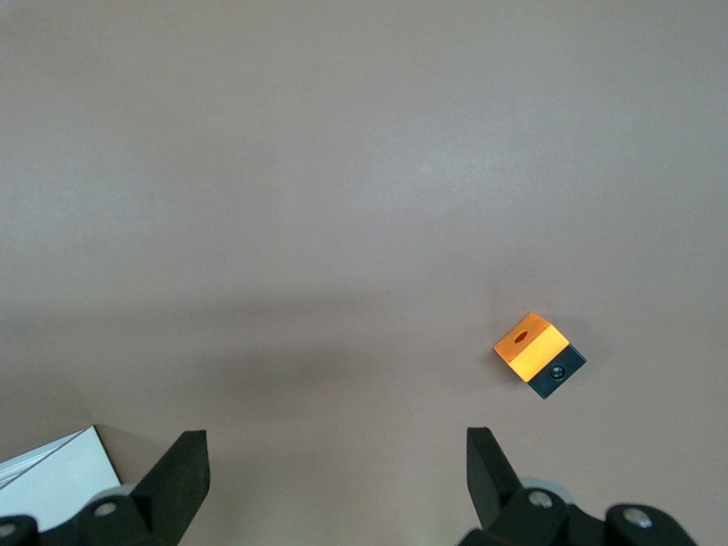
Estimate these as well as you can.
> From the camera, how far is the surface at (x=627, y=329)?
595 millimeters
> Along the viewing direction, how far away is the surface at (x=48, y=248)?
613 millimeters
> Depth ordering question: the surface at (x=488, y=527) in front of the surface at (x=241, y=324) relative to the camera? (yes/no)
yes
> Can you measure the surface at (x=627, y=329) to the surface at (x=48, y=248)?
810 millimeters
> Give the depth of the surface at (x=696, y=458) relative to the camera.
614 millimeters
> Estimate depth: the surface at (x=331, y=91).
572 millimeters
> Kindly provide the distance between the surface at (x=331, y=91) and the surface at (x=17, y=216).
470 millimeters
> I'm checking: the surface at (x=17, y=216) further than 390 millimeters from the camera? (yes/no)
yes
